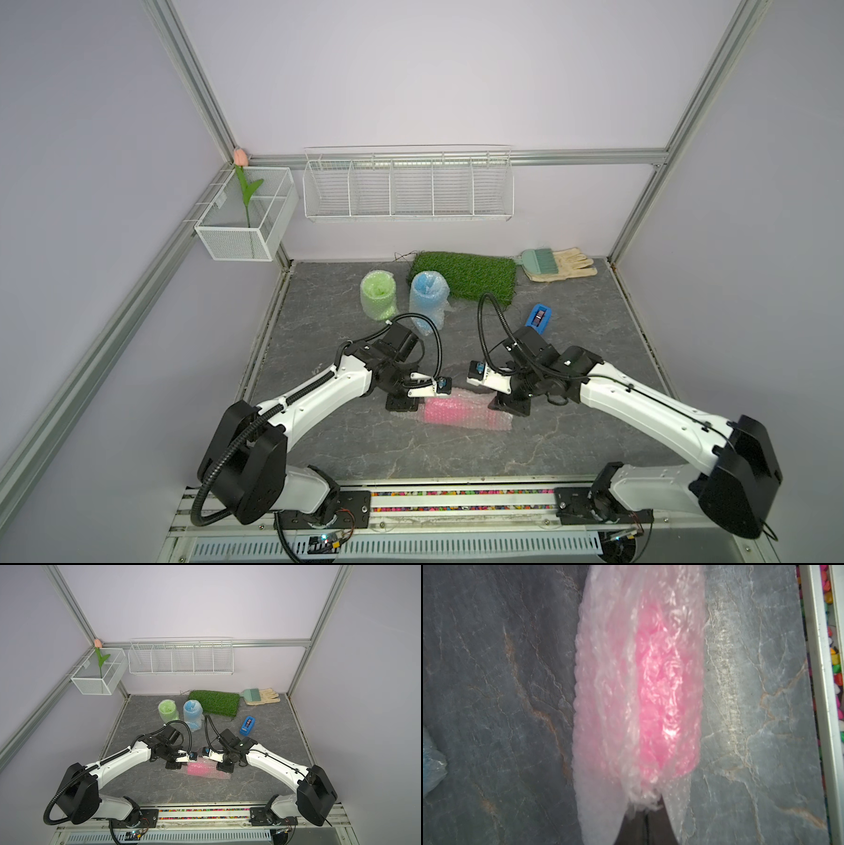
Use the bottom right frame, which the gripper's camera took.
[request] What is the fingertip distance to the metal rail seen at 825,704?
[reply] 188 mm, roughly.
